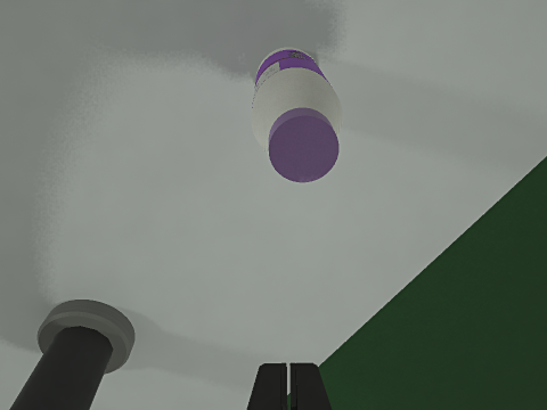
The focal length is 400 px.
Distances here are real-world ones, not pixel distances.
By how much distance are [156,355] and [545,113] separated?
438mm

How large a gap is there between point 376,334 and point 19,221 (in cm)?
153.6

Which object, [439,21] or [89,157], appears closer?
[439,21]

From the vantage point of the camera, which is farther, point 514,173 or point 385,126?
point 514,173

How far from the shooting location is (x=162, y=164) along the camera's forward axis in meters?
0.33

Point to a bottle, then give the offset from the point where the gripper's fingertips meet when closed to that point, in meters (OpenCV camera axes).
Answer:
[300, 128], offset (0.007, -0.081, 0.044)

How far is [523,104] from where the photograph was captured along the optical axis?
30.9 centimetres

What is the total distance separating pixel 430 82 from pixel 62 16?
0.884 ft

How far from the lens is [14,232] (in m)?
0.36

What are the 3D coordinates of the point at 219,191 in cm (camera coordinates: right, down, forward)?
(-4.6, -1.1, 34.3)

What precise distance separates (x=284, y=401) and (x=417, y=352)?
1.80m

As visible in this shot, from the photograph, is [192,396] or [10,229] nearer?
[10,229]

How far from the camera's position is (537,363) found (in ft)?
5.72

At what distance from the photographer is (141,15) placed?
278 mm

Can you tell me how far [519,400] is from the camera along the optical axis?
186.4cm

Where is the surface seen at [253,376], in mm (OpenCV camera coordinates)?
(-23, 197, 454)

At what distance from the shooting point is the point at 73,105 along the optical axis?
0.31 m

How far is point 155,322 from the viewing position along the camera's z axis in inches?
16.27
